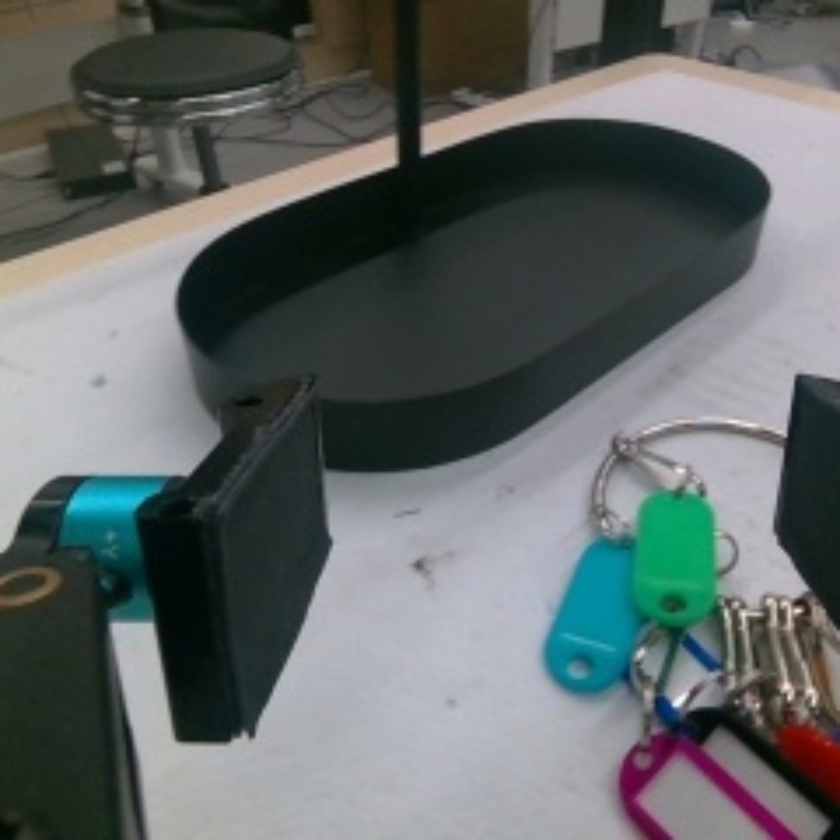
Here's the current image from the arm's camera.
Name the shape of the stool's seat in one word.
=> Round
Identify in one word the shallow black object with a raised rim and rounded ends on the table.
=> Tray
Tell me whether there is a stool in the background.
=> Yes, there is.
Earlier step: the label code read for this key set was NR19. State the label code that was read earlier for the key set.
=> The label code read for the key set was NR19.
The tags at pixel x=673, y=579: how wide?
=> 0.9 in
